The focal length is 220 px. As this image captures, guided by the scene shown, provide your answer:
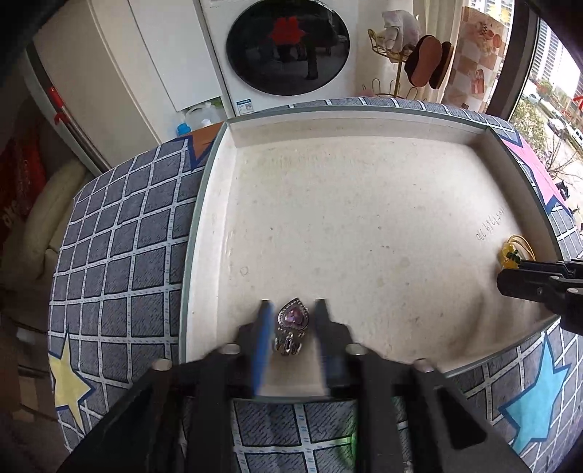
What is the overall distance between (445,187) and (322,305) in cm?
14.9

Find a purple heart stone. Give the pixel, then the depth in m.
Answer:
(292, 325), 0.123 m

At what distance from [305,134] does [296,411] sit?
220 millimetres

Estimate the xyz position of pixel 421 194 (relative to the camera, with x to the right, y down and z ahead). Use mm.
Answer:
(103, -44, 157)

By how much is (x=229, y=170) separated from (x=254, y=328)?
0.14m

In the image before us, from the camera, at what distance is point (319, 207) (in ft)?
0.53

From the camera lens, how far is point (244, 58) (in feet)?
2.11

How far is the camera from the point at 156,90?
611mm

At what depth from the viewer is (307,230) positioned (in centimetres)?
15.3

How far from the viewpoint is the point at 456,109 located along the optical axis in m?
0.21

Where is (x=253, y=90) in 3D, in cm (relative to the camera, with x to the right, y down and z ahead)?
(-17.7, -69.7, 80.1)

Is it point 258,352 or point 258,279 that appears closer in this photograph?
point 258,352

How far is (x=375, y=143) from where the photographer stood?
0.19 meters

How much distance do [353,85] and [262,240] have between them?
3.484 feet

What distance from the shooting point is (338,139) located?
193mm

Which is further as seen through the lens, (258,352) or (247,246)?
(247,246)

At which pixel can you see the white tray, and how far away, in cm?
[219, 203], 16.4 cm

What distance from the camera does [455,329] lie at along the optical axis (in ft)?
0.36

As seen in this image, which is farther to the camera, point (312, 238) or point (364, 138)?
point (364, 138)
